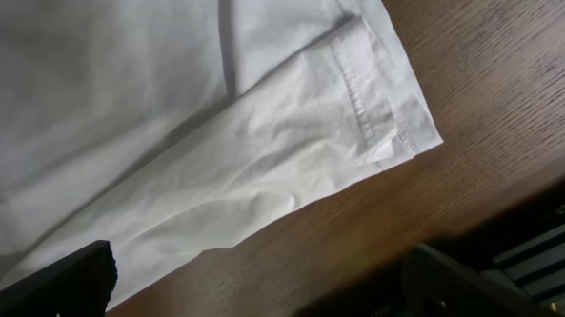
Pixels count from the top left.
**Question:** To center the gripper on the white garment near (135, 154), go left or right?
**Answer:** left

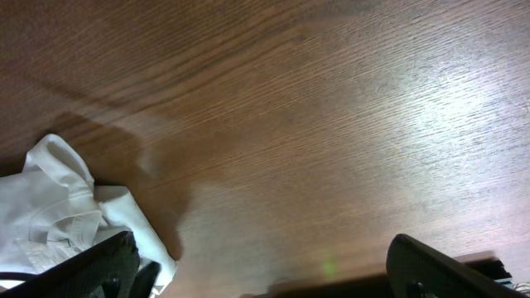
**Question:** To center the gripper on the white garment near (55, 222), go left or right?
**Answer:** left

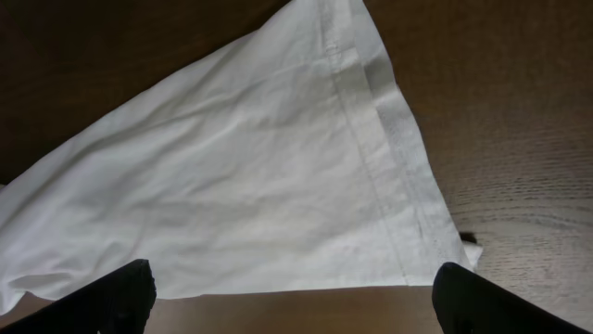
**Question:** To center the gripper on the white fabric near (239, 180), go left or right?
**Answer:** left

